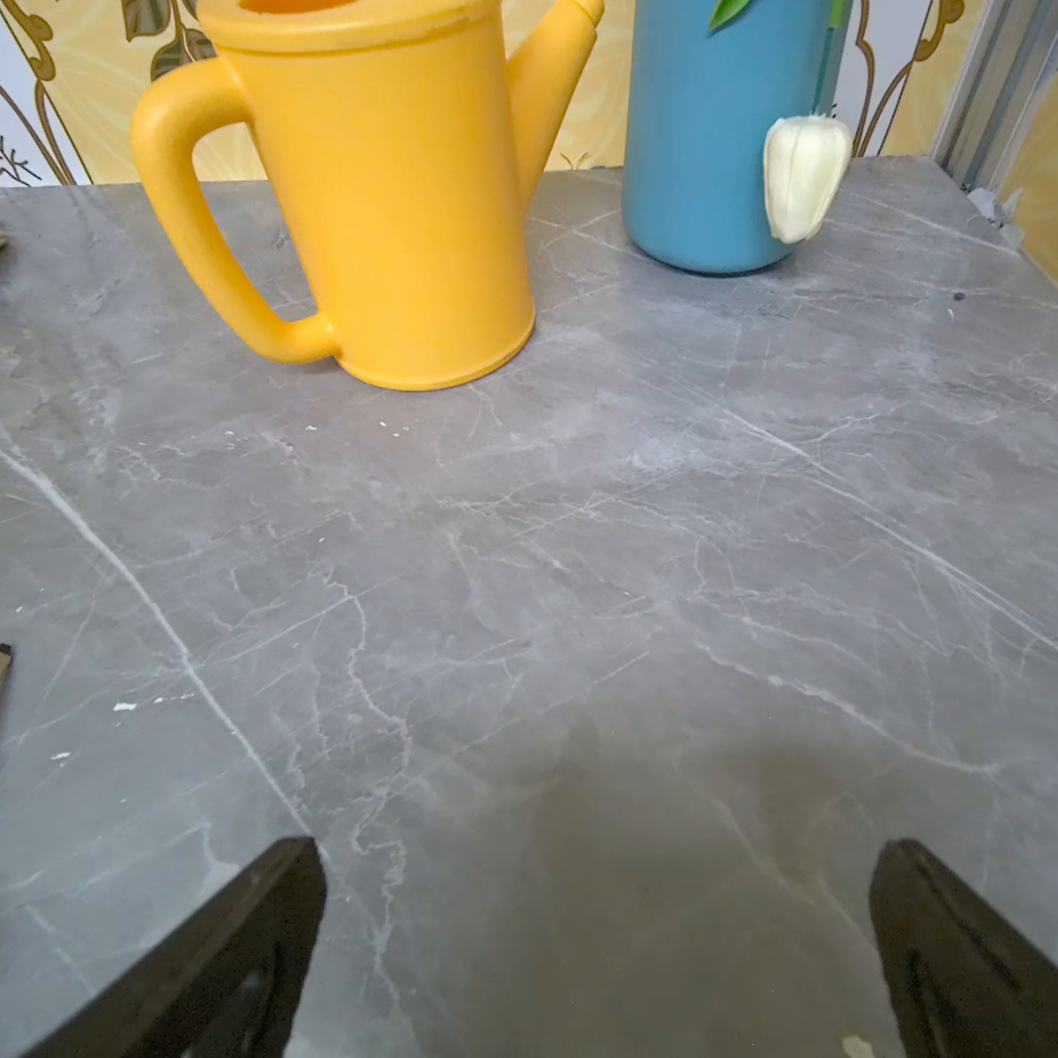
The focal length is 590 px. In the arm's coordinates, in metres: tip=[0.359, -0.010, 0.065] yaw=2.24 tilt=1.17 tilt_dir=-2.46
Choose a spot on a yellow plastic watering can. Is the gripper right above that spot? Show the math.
Yellow plastic watering can: pixel (379, 185)
Spot straight below the gripper: (589, 935)
Offset right in the picture ≈ -0.067 m
Offset up in the picture ≈ 0.187 m
Picture right, in the arm's axes = (cos(yaw), sin(yaw)) = (cos(2.24), sin(2.24)) = (-0.620, 0.784)
Picture up, in the arm's axes = (-sin(yaw), cos(yaw)) = (-0.784, -0.620)
Move = offset right × picture right + offset up × picture up = -0.067 × (-0.620, 0.784) + 0.187 × (-0.784, -0.620) = (-0.105, -0.168) m
Goal = tip + move = (0.359, -0.010) + (-0.105, -0.168) = (0.254, -0.178) m
Length of the move = √((-0.105)² + (-0.168)²) = 0.198 m
Lined up (within 0.02 m)? 0.198 ≥ 0.02, so no
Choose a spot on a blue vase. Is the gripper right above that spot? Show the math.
Blue vase: pixel (711, 139)
Spot straight below the gripper: (589, 935)
Offset right in the picture ≈ 0.056 m
Offset up in the picture ≈ 0.263 m
Picture right, in the arm's axes = (cos(yaw), sin(yaw)) = (cos(2.24), sin(2.24)) = (-0.620, 0.784)
Picture up, in the arm's axes = (-sin(yaw), cos(yaw)) = (-0.784, -0.620)
Move = offset right × picture right + offset up × picture up = 0.056 × (-0.620, 0.784) + 0.263 × (-0.784, -0.620) = (-0.241, -0.119) m
Goal = tip + move = (0.359, -0.010) + (-0.241, -0.119) = (0.118, -0.129) m
Length of the move = √((-0.241)² + (-0.119)²) = 0.269 m
Lined up (within 0.02 m)? 0.269 ≥ 0.02, so no
